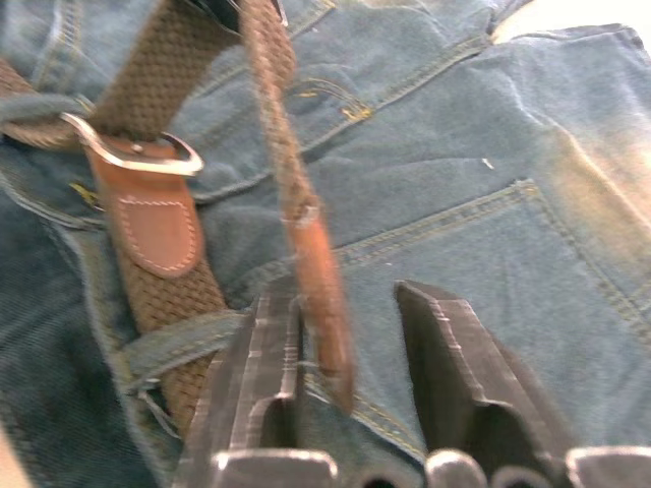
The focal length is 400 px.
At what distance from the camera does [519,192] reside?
0.775 ft

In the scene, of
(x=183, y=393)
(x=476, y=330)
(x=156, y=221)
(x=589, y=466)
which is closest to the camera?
(x=589, y=466)

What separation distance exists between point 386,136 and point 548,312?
0.131m

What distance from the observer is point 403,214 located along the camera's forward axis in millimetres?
216

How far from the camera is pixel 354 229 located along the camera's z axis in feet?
0.672

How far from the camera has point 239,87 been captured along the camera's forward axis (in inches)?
8.91

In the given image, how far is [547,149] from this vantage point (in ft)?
0.823

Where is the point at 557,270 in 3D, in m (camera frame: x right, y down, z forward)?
(0.128, 0.017, 0.218)

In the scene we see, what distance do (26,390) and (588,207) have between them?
0.288 m

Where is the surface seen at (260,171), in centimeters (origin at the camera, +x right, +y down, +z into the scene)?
(-3.3, -3.5, 20.4)

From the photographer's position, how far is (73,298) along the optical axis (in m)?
0.151

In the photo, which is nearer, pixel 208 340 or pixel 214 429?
pixel 214 429

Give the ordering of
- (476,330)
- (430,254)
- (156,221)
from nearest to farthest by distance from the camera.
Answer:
1. (476,330)
2. (156,221)
3. (430,254)

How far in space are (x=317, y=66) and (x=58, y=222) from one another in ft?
0.567

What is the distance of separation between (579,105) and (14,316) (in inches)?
14.03

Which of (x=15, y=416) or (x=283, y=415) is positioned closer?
(x=283, y=415)

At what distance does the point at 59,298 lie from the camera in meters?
0.150

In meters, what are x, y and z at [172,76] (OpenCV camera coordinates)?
(-0.057, -0.061, 0.148)

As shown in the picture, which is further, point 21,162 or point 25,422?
point 21,162

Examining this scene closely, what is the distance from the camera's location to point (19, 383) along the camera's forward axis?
133mm

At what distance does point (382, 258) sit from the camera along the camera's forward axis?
20.1cm

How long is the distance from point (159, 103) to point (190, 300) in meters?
0.076
